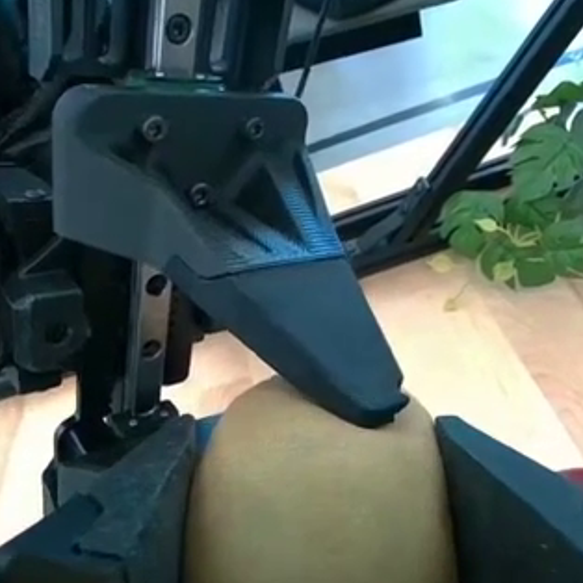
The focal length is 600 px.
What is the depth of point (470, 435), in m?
0.10
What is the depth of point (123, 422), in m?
0.17
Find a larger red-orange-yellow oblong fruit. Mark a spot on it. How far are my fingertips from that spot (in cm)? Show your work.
Where the fingertips would meet: pixel (316, 440), depth ≈ 11.0 cm
Larger red-orange-yellow oblong fruit: pixel (320, 580), depth ≈ 8.2 cm
Forward = object depth - fingertip depth = 8.2 - 11.0 = -2.8 cm
Right of the fingertips ≈ -0.2 cm
Down from the fingertips ≈ 1.4 cm
Distance = sqrt(forward^2 + right^2 + down^2) = sqrt((-2.8)^2 + (-0.2)^2 + 1.4^2) = 3.1 cm
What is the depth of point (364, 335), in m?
0.11
